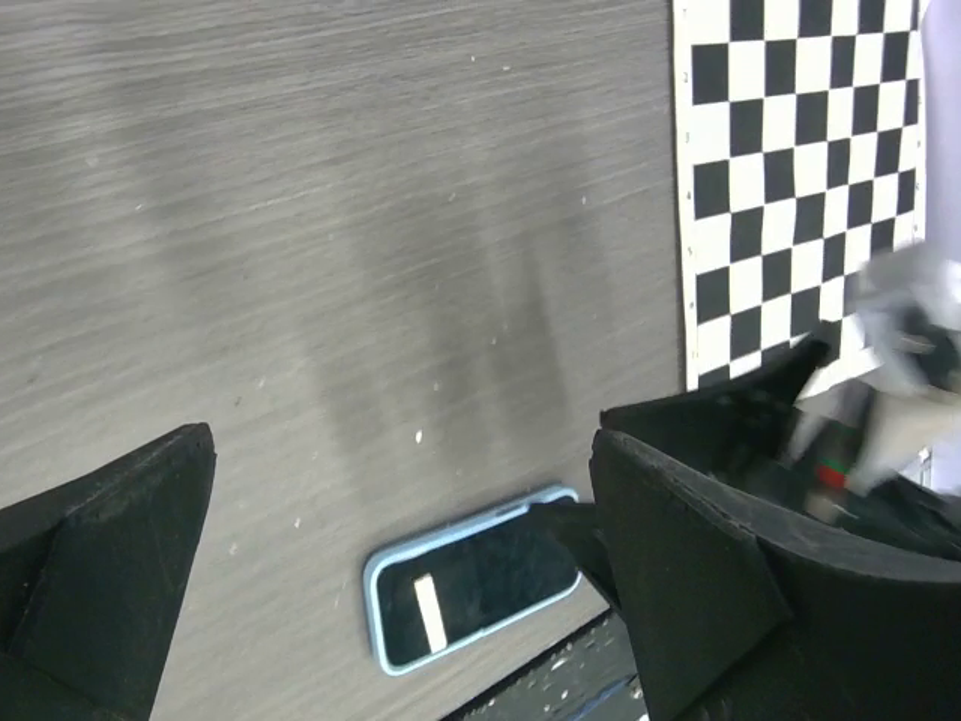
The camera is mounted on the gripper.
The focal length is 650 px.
the phone less than 15 inches from the end effector fingertips
Reply YES or NO.
Answer: YES.
How far does the white bar sit to either side of the jaws? Measure in inches.
Answer: 0.5 inches to the right.
How far ahead of the fingertips is the white bar, measured along the gripper's pointing direction? Measure in inches.
Answer: Roughly 2.2 inches.
